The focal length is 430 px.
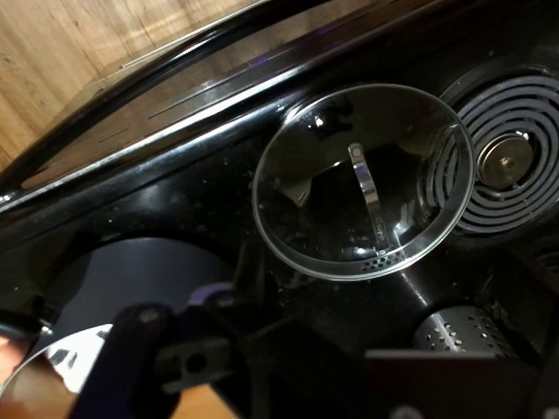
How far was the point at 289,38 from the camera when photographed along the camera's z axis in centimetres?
48.8

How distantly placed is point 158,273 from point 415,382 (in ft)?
1.05

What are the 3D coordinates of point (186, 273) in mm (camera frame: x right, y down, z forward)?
(-84, 58, 390)

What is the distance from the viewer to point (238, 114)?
0.41 meters

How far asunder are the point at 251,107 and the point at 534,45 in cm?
28.9

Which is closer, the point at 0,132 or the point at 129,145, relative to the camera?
the point at 129,145

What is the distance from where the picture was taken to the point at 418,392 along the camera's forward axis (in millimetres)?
81

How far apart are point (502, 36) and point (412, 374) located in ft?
1.39

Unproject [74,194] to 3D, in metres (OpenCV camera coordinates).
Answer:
(-0.196, -0.014, 0.417)

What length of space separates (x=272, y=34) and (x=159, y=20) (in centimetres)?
95.2

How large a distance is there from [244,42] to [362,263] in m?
0.29

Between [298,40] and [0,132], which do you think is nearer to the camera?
[298,40]

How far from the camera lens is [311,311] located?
0.55m

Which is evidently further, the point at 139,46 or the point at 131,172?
the point at 139,46

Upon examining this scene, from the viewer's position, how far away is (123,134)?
489 millimetres

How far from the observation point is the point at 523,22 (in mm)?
406

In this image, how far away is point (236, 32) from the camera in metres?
0.44

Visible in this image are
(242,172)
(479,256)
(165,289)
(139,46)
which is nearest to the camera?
(165,289)

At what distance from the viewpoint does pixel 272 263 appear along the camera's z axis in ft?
1.63

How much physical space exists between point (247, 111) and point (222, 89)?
0.07 meters

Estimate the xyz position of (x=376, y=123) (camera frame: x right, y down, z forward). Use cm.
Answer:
(9.5, -8.5, 41.6)

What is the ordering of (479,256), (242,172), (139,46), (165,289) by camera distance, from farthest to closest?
(139,46) → (479,256) → (242,172) → (165,289)

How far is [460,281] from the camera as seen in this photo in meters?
0.55
